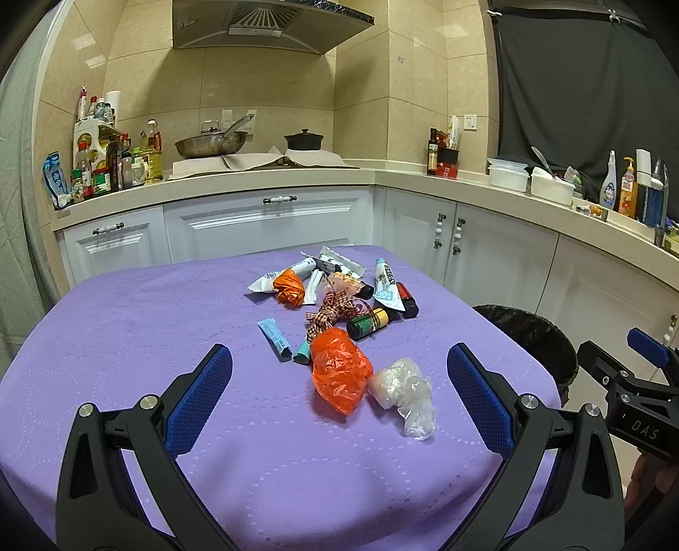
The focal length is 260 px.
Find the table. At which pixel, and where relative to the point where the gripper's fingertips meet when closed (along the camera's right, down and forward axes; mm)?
(127, 339), offset (-293, 54, 133)

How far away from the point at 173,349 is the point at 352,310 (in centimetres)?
23.7

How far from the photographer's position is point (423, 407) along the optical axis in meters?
0.194

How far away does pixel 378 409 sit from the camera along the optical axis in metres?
0.215

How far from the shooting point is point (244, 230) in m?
0.842

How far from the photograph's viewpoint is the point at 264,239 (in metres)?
0.892

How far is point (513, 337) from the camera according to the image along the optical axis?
1.674ft

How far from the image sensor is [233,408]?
0.669 feet

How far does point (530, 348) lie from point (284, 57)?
1.730 meters

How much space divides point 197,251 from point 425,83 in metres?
1.340

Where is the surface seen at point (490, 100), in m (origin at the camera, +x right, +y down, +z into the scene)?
(0.779, -0.912, 0.978)

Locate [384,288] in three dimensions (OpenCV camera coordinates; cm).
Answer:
(6.4, 2.0, 38.5)

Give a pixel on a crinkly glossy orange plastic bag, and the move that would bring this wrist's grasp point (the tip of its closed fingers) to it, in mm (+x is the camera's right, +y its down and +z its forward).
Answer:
[340,373], offset (-1, 45, 72)

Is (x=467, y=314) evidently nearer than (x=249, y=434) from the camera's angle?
No

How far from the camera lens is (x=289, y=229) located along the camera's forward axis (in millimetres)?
930

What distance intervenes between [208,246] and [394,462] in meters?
0.830

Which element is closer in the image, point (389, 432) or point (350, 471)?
point (350, 471)

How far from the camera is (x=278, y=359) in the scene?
0.272m

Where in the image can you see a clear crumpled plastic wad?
(403,390)
